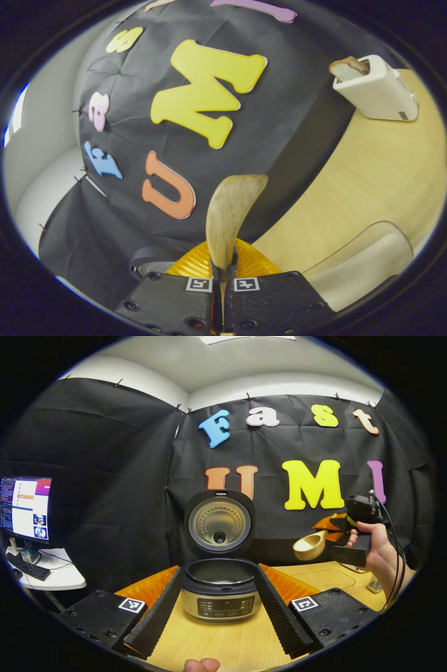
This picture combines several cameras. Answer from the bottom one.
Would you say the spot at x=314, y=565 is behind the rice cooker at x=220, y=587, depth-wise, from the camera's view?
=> Yes.
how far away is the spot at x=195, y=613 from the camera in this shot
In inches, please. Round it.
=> 10 inches.
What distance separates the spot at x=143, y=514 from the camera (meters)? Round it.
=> 0.79 meters.
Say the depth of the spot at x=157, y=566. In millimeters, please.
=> 794 millimeters.
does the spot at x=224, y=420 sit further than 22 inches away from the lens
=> Yes.
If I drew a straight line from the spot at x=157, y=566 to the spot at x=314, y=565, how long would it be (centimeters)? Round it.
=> 92 centimeters.
